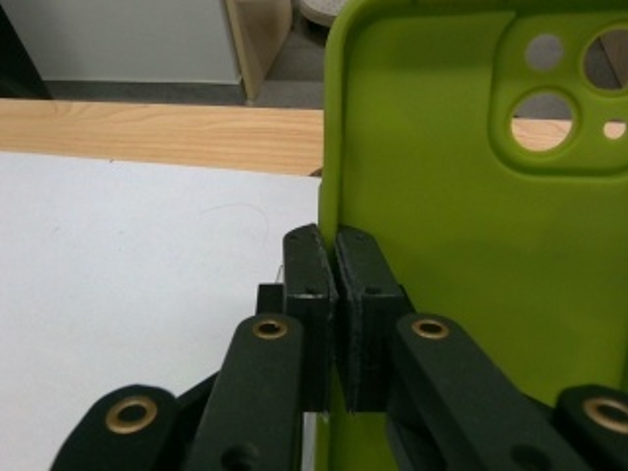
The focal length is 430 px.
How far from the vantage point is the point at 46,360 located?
0.179 m

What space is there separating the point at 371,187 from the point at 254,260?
0.119m

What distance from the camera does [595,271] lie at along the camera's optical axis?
10.2cm

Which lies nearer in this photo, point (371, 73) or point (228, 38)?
point (371, 73)

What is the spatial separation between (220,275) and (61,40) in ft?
5.155

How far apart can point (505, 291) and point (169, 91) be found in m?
1.548

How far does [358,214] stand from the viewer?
10.2 centimetres

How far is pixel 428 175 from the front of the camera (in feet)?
0.313

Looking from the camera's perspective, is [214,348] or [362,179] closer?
[362,179]

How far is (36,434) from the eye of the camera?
0.158m

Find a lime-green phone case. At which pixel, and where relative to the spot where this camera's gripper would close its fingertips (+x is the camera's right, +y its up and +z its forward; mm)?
[501, 244], offset (42, 4, -10)

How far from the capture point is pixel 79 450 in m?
0.046

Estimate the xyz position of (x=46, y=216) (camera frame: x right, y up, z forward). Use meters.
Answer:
(-0.157, 0.011, 0.239)

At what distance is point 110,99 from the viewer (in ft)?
4.938

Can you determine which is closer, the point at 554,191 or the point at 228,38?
the point at 554,191

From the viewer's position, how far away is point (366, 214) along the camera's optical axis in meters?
0.102

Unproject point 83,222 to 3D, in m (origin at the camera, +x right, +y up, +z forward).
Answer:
(-0.131, 0.007, 0.233)
